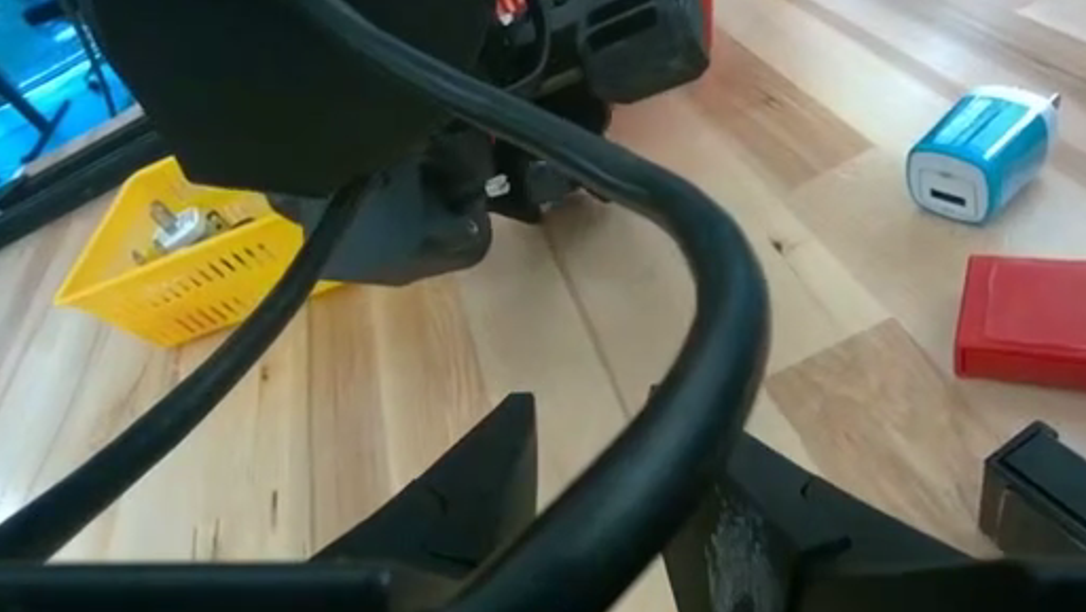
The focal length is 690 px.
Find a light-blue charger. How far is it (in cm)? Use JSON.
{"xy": [979, 157], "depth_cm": 20.8}
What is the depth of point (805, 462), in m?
0.195
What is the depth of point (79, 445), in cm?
34.2
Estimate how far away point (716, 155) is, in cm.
30.0
